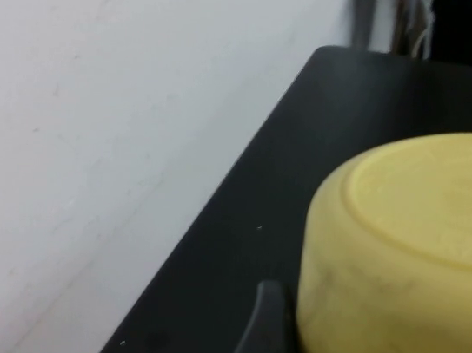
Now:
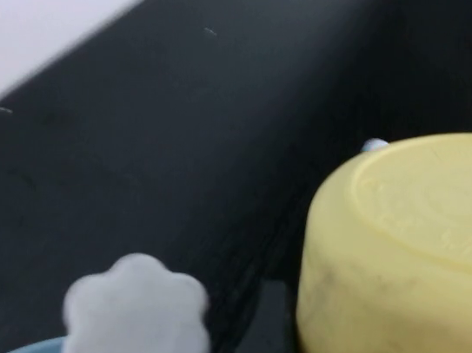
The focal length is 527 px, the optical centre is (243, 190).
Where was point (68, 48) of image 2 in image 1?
[160, 273]
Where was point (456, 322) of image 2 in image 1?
moved
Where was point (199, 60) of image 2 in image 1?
[263, 252]
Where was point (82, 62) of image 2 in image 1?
[172, 281]
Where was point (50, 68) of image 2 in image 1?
[150, 294]
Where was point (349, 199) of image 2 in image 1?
moved
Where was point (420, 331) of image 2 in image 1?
moved
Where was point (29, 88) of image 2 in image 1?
[137, 316]
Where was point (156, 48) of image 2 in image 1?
[227, 251]
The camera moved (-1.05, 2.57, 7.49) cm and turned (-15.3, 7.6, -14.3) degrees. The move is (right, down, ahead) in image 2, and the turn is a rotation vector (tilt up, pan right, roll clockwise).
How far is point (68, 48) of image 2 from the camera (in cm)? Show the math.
Match in image 1: (160, 273)
Lens distortion: small
Without the rotation = (160, 273) rotated by (15.3, -7.6, 14.3) degrees = (86, 100)
Disparity in y = 100 - 48 = 52 px
Pixels from centre = 100 - 190 = -90 px
Depth = (focal length * move down - pixels from centre * move ahead) / disparity = (527 * 2.57 - (-90) * 7.49) / 52 = (1354.39 - (-674.1)) / 52 = 2028.49 / 52 = 39.0 cm
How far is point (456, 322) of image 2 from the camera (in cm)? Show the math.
Match in image 1: it moved, so can't triangulate
Estimated depth ≈ 6.9 cm
